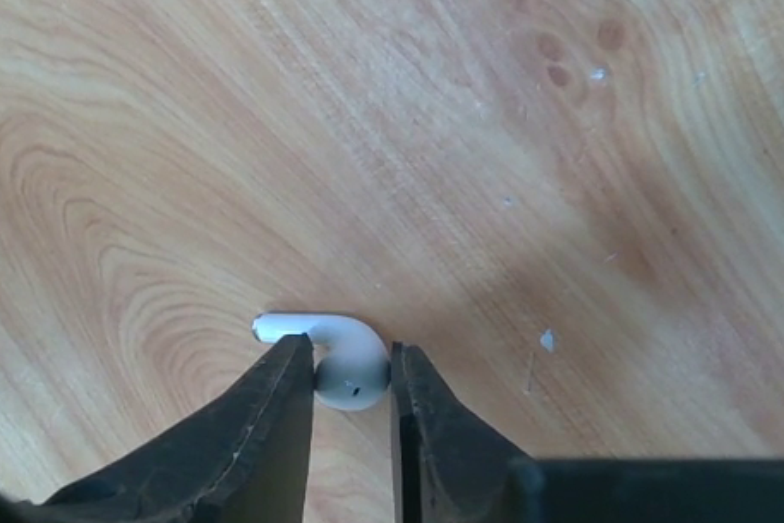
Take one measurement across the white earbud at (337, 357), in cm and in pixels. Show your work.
Actual size ≈ 2.6 cm
Edge pixels: (294, 314), (380, 400)
Size in the image = √((380 - 294)² + (400 - 314)²) = 122 px
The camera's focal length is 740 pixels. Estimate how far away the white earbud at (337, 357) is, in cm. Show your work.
Depth = focal length · actual size / size in the image = 740 · 2.6 / 122 = 15.8 cm
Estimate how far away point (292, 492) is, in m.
0.130
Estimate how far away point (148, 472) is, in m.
0.081
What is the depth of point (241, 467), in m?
0.085
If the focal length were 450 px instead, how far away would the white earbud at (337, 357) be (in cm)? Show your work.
Depth = focal length · actual size / size in the image = 450 · 2.6 / 122 = 9.6 cm
